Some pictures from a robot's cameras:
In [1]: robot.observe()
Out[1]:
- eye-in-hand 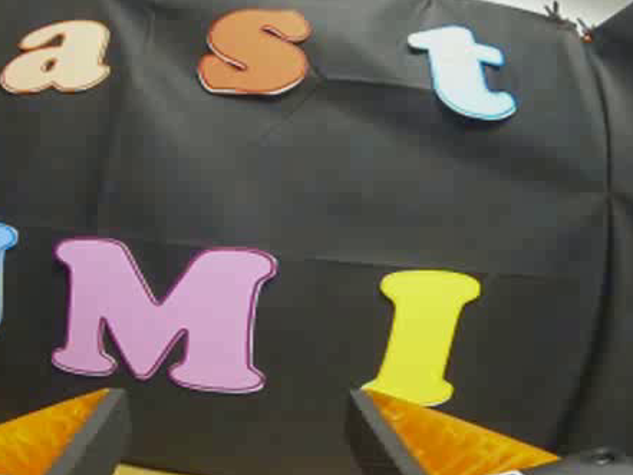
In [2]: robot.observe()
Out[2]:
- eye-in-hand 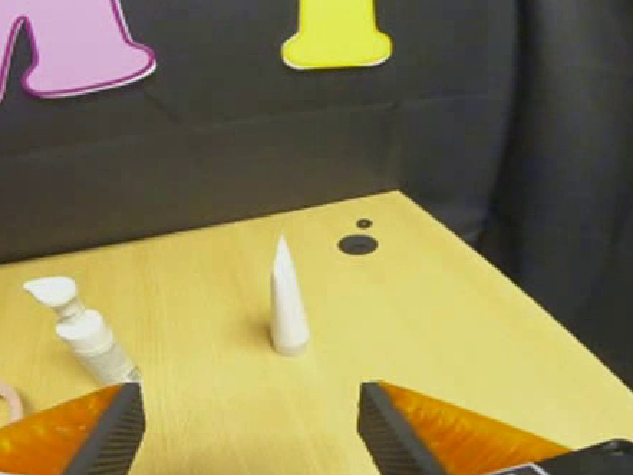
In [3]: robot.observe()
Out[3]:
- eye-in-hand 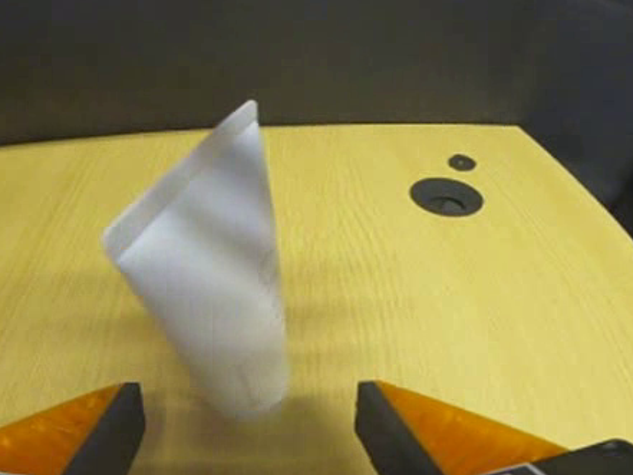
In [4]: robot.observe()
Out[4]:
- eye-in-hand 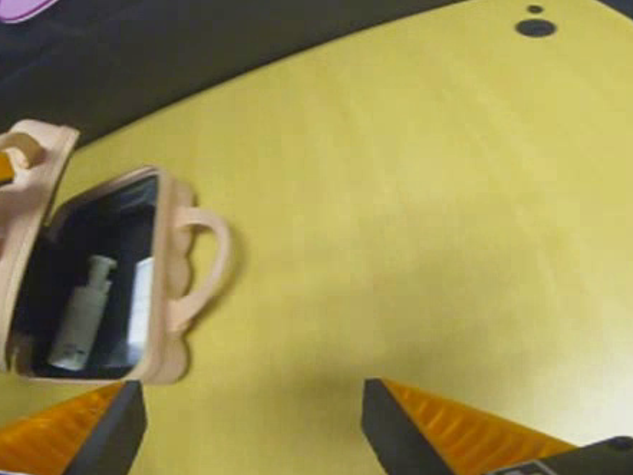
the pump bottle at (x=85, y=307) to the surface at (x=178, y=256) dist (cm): 16
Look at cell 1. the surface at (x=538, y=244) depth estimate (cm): 71
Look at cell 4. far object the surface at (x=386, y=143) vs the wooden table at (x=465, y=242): surface at (x=386, y=143)
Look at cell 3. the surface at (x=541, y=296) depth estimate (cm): 25
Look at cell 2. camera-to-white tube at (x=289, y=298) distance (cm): 40
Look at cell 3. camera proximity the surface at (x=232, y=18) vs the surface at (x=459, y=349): surface at (x=459, y=349)
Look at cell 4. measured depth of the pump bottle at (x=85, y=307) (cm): 47
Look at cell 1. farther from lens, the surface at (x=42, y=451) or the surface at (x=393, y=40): surface at (x=393, y=40)
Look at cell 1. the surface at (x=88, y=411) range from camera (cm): 11
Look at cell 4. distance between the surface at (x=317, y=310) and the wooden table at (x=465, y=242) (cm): 15
